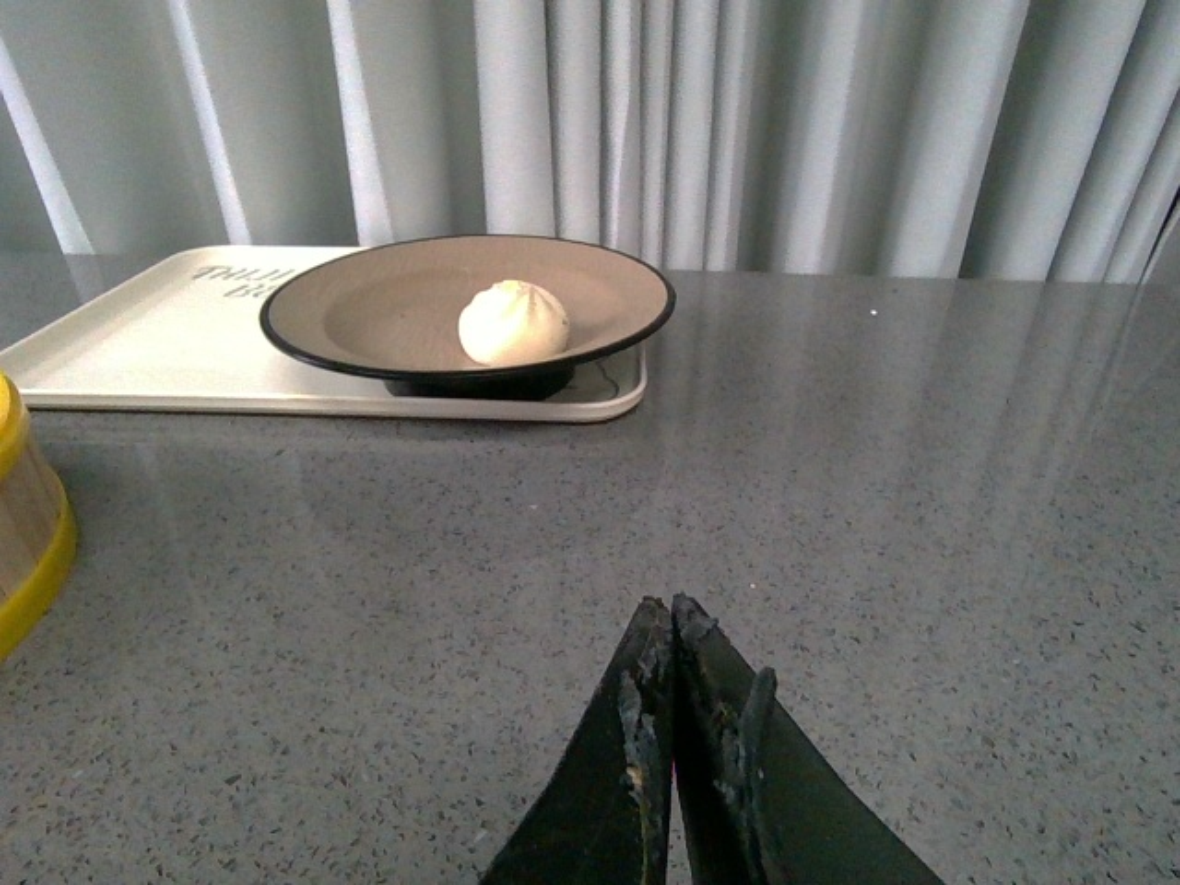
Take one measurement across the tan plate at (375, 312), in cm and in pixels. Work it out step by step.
Actual size ≈ 21.7 cm
Edges: (260, 320), (673, 296)
Size in pixels = √((673 − 260)² + (320 − 296)²) = 414 px
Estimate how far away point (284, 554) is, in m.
0.30
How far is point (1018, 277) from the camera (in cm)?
61.2
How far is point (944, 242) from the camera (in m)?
0.60
